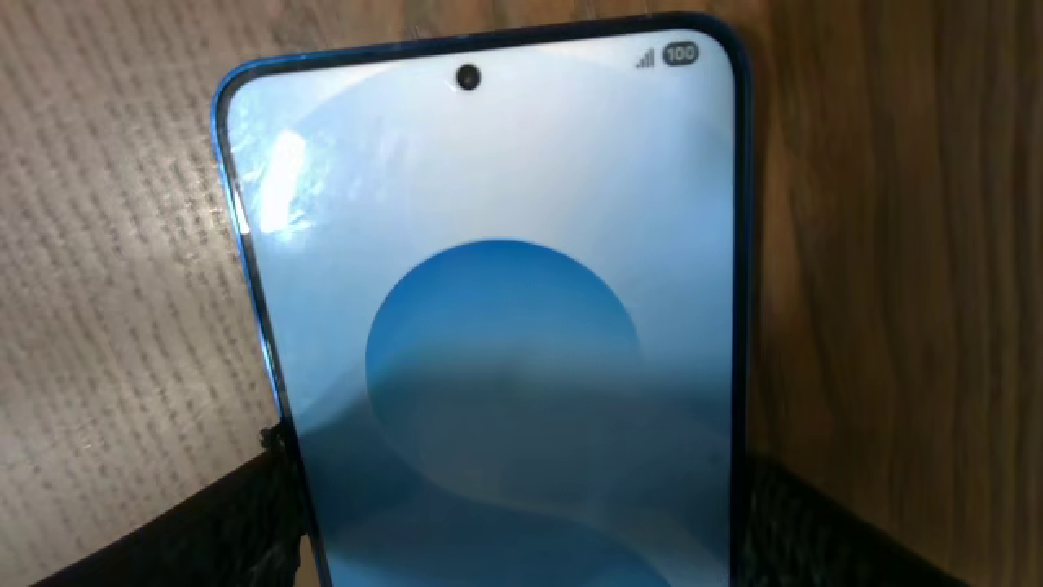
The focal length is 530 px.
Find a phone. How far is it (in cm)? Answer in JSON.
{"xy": [486, 181], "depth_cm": 7.9}
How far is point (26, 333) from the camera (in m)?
0.10
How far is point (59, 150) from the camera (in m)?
0.09
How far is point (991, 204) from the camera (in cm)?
8.4
